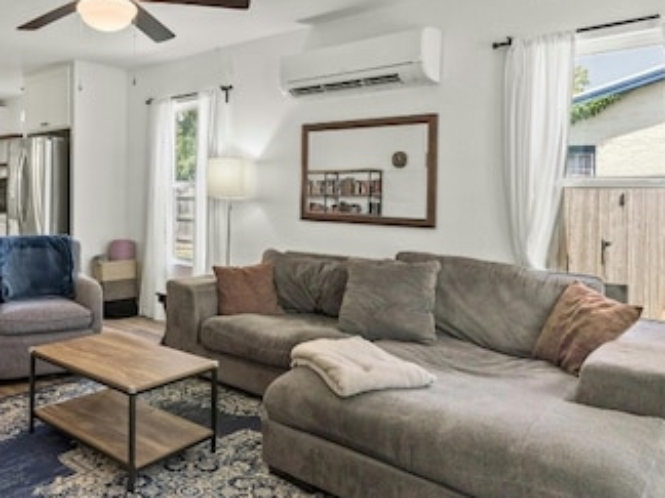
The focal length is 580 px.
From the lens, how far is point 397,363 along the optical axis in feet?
8.48

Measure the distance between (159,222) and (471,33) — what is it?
3116 millimetres

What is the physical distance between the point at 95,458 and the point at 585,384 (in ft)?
6.80

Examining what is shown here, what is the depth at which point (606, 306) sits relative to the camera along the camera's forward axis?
3024 millimetres

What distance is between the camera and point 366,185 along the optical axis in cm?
413

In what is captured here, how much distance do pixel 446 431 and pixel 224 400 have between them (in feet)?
5.55

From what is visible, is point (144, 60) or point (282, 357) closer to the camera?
point (282, 357)

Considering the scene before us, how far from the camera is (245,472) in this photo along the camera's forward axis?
8.69ft

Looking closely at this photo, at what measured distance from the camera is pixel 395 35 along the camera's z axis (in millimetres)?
3711

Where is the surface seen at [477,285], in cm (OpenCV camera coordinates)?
(75, 18, 344)

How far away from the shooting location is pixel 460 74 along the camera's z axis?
372 centimetres

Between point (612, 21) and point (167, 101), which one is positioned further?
point (167, 101)

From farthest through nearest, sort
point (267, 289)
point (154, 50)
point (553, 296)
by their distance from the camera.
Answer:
1. point (154, 50)
2. point (267, 289)
3. point (553, 296)

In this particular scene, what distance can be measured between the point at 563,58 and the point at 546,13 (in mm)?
293

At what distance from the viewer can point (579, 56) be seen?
3.47m

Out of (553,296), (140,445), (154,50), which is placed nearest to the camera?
(140,445)

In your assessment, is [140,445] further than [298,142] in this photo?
No

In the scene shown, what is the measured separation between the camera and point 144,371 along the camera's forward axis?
8.38 ft

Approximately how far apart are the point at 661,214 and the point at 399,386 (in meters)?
1.79

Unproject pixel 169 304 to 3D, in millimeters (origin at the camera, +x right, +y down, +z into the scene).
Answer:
(-1130, 378, 3871)

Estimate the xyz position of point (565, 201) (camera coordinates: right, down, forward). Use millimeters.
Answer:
(1247, -284, 3569)

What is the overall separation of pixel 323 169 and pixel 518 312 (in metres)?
1.69

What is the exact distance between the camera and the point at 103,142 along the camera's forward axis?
17.3ft
